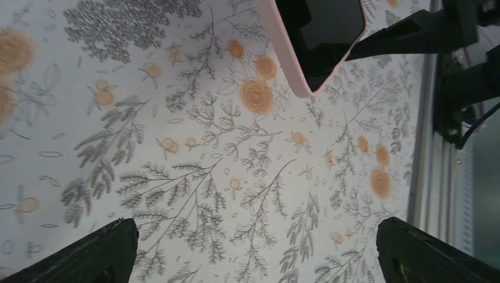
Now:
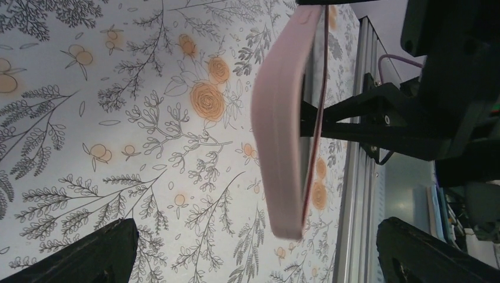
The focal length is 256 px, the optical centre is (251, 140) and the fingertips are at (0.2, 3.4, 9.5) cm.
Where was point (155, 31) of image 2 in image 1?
[207, 41]
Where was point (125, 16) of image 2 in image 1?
[182, 33]
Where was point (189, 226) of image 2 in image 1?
[244, 206]
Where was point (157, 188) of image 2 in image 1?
[215, 174]
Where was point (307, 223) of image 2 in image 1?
[367, 211]
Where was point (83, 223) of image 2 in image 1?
[160, 199]
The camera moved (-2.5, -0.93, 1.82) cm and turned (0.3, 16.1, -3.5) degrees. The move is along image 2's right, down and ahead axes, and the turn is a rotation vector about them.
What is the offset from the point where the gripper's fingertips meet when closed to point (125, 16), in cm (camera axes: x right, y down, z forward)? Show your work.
In image 1: (182, 33)
Lens distortion: small, but the shift is too small to rely on once the turn is undone
Depth by eye ≈ 20.3 cm
Right of the camera ≈ -10.1 cm
Down from the camera ≈ -10.0 cm
Offset = (right, down, depth) - fingertips = (-10.1, -10.0, 20.3) - (0.2, 3.4, 9.5) = (-10.3, -13.4, 10.8) cm
Between the fingers? no
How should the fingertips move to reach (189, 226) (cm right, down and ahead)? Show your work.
In image 1: (244, 206)
Lens distortion: small
With the camera's turn undone = (244, 206) rotated by (-0.3, -16.1, 3.5) degrees = (165, 208)
Parallax in x = 165 - 189 = -24 px
Pixels from centre = 165 - 251 = -86 px
Depth = (focal length · move right - pixels from centre · move ahead) / parallax = (256 · (-2.5) - (-86) · 1.82) / (-24) = (-640 - (-156.52)) / (-24) = -483.48 / (-24) = 20.1 cm
Right of the camera = (x - centre x) · depth / focal length = (189 - 251) · 20.1 / 256 = -4.9 cm
Down from the camera = (y - centre y) · depth / focal length = (226 - 140) · 20.1 / 256 = 6.8 cm
Offset = (right, down, depth) - fingertips = (-4.9, 6.8, 20.1) - (0.2, 3.4, 9.5) = (-5.1, 3.4, 10.6) cm
Between the fingers? no
